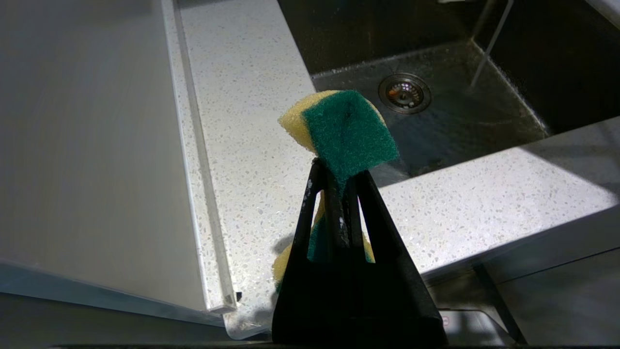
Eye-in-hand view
20 cm of clearance, enough for the drain? Answer: Yes
Quick one: depth of the drain? Answer: ~71.9 cm
